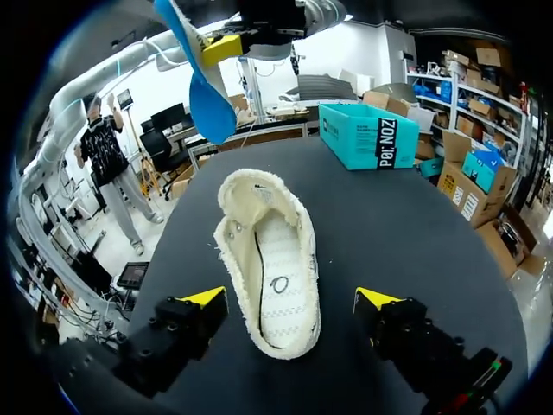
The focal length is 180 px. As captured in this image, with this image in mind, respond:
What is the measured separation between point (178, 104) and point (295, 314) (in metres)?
3.426

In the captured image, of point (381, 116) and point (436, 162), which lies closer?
point (381, 116)

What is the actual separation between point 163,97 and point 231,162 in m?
3.387

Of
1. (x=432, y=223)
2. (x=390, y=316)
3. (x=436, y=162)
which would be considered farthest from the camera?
(x=436, y=162)

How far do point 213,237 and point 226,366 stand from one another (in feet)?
0.733

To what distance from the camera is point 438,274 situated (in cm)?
19.6

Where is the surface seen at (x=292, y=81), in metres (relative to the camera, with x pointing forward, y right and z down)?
(2.385, 0.072, -2.313)

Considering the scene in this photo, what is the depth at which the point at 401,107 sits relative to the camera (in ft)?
3.833

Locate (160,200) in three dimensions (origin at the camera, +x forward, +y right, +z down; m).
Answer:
(2.199, -1.896, -0.301)

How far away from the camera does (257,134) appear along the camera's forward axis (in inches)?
49.02

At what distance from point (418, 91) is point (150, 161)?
14.108 feet

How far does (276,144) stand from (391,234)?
0.569m

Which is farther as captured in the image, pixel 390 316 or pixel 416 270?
pixel 416 270

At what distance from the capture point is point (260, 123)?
3.990 ft

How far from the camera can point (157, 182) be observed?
238.1cm

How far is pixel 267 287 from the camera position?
202 millimetres

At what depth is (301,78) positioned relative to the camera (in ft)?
7.368

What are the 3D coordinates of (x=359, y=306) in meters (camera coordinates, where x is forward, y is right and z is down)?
(0.094, 0.043, 0.051)

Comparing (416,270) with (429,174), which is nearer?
(416,270)

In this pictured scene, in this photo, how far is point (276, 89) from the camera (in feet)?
8.006

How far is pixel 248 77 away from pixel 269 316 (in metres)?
1.610

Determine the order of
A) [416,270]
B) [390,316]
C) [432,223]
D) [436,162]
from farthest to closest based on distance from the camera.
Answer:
[436,162], [432,223], [416,270], [390,316]

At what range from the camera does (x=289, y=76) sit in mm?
2320
